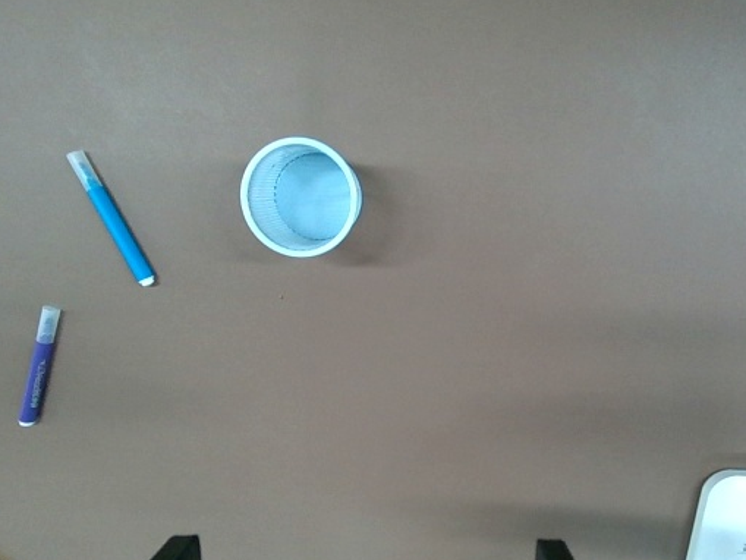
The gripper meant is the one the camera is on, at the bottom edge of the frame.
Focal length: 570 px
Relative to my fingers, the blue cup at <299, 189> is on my left.
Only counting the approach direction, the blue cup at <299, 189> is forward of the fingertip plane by 38.0cm.
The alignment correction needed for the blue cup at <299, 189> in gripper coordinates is 8.9cm left and 16.1cm up.
